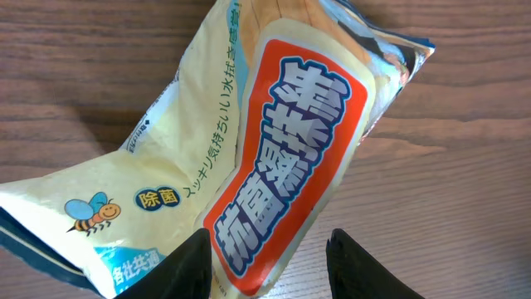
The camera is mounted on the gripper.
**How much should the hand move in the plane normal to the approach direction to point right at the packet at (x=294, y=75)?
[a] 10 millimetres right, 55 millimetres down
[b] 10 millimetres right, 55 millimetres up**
b

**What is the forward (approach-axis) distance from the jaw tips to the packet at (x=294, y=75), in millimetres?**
19 millimetres

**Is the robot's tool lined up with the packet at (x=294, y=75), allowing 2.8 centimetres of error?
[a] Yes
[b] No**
b

